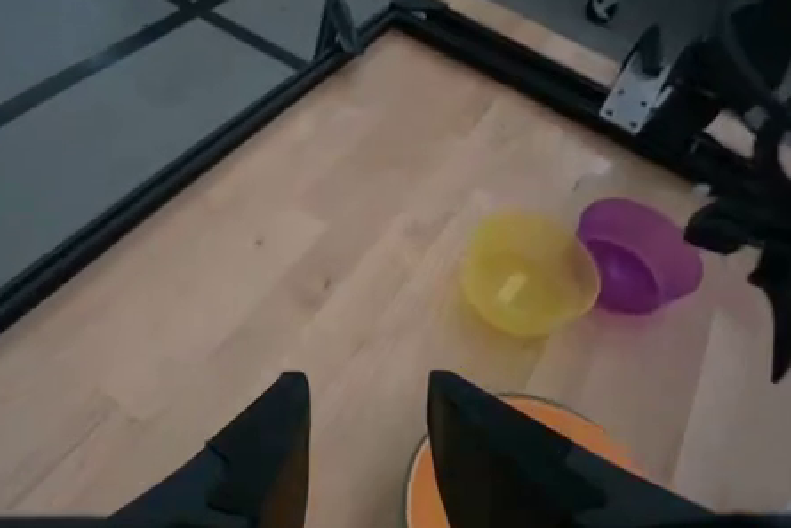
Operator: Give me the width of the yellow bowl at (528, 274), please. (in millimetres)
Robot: About 118 millimetres, judging by the image.
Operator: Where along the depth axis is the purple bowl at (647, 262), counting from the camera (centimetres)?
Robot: Looks like 55.0 centimetres.
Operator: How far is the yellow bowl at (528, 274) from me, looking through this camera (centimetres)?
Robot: The camera is 53.8 centimetres from the yellow bowl at (528, 274).
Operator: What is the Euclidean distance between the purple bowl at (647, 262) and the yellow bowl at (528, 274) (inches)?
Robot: I get 4.8 inches.
